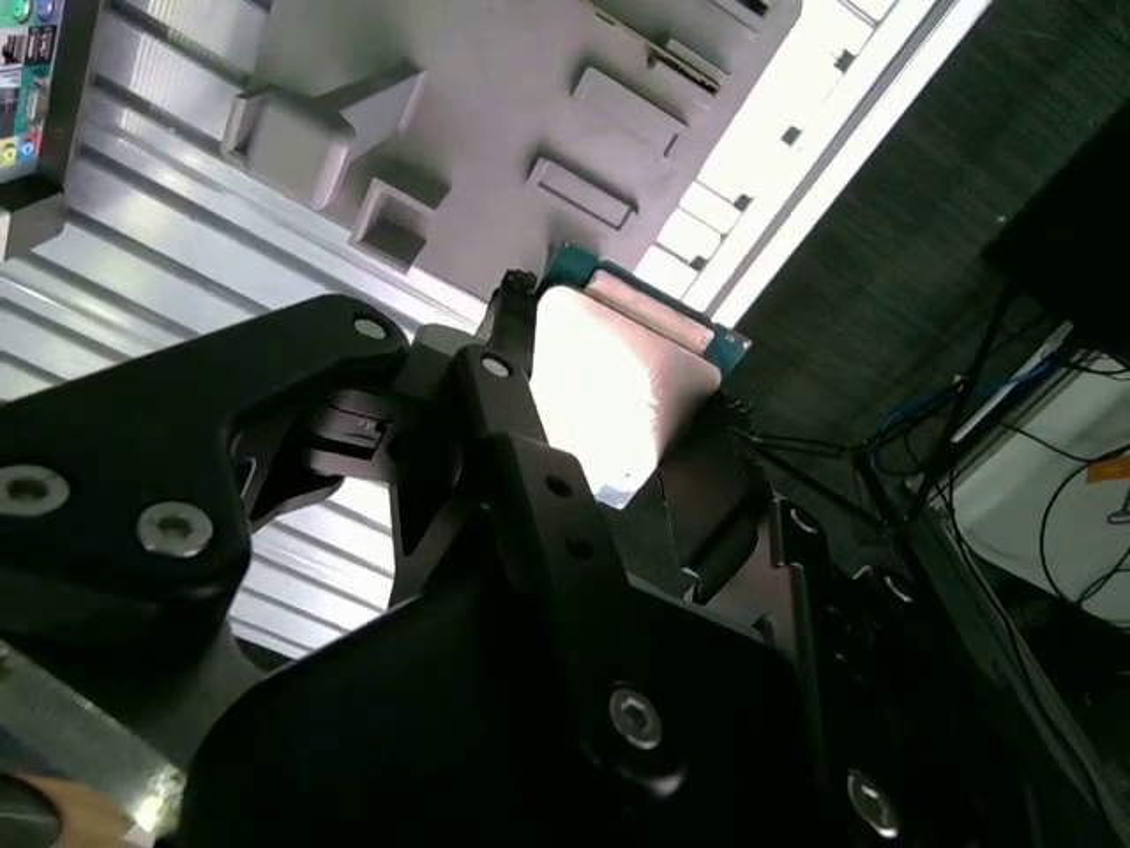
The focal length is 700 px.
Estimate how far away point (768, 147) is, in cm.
35.8
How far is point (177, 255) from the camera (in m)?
0.405
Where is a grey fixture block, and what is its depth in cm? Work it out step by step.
Pixel: (610, 98)
Edge pixels: (579, 81), (675, 141)
Size in the image = sqrt((675 - 579)^2 + (141 - 81)^2) = 113 px
True size ≈ 5.4 cm
Distance from the camera = focal length * true size / size in the image = 700 * 5.4 / 113 = 33.5 cm
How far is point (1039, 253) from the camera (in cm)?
114.8
